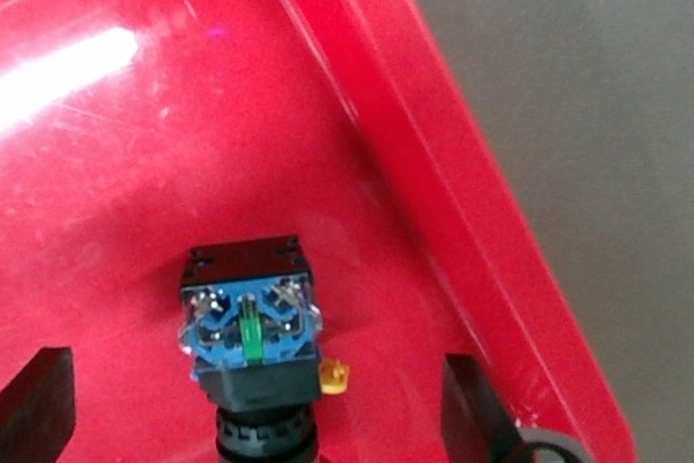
Operator: To line the hand up with the button @ <250, 360>, how far left or right, and how far up or down, in cm? No need to be exact. Return JSON. Use signs: + is right and down.
Robot: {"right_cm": 0, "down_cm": -1}
